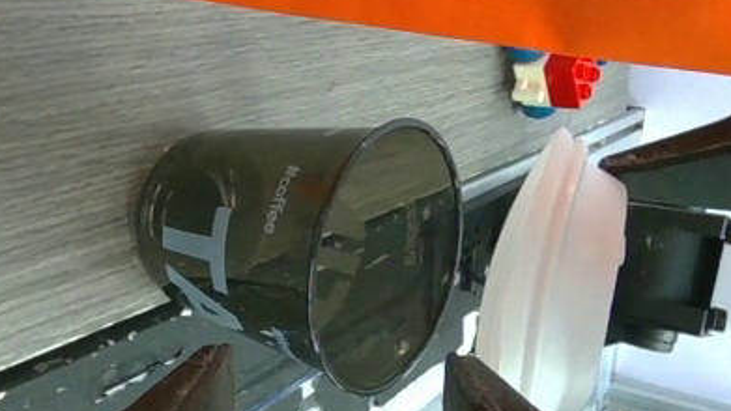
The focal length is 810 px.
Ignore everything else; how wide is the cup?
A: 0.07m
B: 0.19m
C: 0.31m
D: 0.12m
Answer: A
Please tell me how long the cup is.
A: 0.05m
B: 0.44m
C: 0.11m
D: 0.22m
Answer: C
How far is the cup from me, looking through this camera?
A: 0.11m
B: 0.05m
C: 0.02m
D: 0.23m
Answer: D
